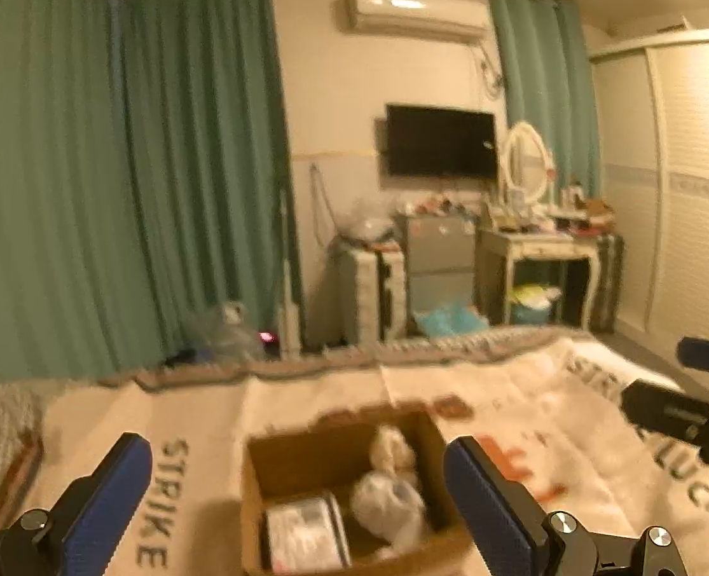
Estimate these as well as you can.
- I'm trying to figure out if point (76, 156) or point (337, 258) is closer to the camera. Which?
- point (76, 156)
- I'm trying to figure out if point (293, 103) or point (561, 398) is closer to the camera. Which?
- point (561, 398)
- I'm trying to figure out if point (508, 180) or point (564, 466) is closer to the camera. Which?
- point (564, 466)
- Camera distance of point (295, 306)?
- 2.31 m
- Find the distance between point (293, 103) and point (295, 306).
- 1.21 m
